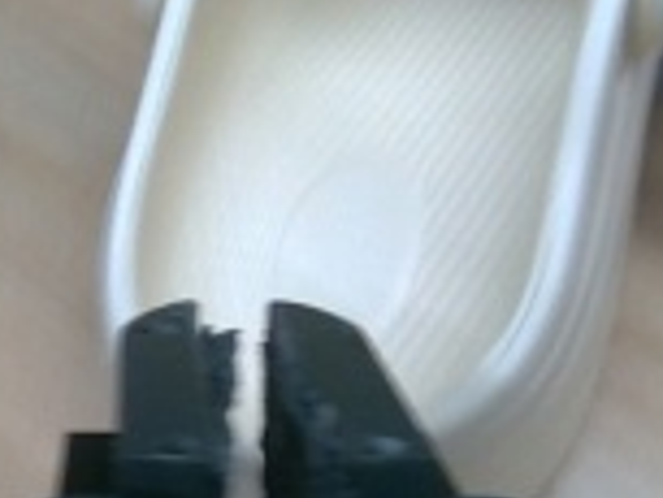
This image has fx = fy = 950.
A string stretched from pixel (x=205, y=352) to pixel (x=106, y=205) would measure 12.9 centimeters.
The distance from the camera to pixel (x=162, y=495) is 7.7 centimeters.
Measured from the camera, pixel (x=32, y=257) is 21.5 centimeters away.
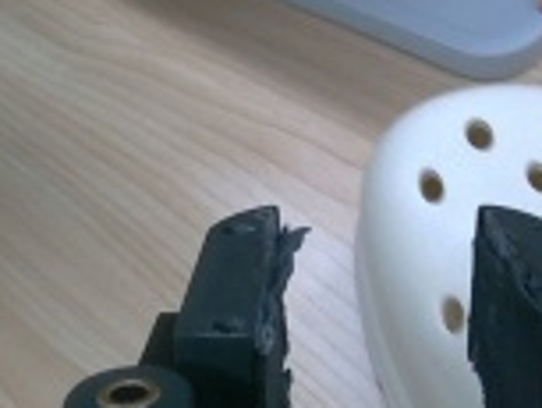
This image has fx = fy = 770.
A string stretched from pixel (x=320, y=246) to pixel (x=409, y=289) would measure 9.1 centimeters.
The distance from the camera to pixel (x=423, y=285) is 17.1 centimeters.
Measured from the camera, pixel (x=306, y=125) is 29.6 centimeters away.
